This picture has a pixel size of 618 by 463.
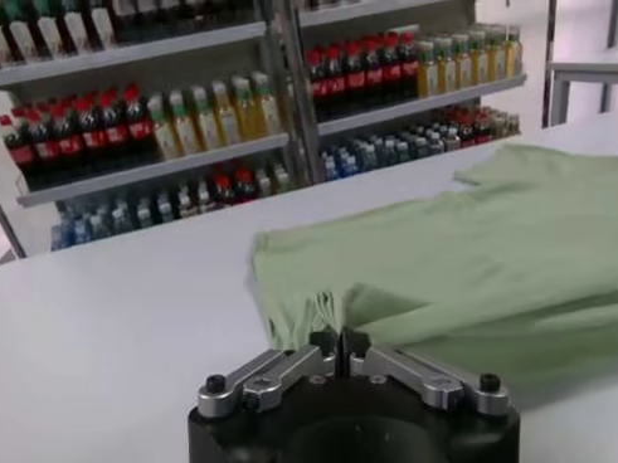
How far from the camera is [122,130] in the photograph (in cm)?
134.5

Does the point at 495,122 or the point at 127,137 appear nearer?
the point at 127,137

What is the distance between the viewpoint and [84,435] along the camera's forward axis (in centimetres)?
32.2

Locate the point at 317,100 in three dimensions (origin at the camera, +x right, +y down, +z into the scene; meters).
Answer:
(0.032, -0.469, 1.480)

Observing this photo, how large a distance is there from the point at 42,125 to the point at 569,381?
148.7cm

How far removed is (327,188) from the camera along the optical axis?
2.264ft

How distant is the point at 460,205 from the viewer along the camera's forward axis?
53.5cm

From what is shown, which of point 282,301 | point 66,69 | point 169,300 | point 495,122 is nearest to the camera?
point 282,301

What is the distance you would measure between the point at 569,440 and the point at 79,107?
147.7 centimetres

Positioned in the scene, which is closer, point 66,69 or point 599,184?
point 599,184

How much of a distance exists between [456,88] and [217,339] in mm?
1501

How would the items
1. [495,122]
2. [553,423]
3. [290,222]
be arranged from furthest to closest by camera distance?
1. [495,122]
2. [290,222]
3. [553,423]

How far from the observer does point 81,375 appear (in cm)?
38.5

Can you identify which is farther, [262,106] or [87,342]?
[262,106]

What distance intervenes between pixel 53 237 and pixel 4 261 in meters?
0.847

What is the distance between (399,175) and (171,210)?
1.037 metres

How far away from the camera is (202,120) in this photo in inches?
55.11

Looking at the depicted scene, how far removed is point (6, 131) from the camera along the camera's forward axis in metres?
1.276

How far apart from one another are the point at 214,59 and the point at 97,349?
143.2 centimetres

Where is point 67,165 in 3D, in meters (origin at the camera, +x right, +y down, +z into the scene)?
(-0.783, -0.214, 1.349)

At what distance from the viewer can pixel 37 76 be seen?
1241 mm

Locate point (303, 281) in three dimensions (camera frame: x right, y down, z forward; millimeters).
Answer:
(-5, 52, 438)

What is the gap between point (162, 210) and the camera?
147.4 cm
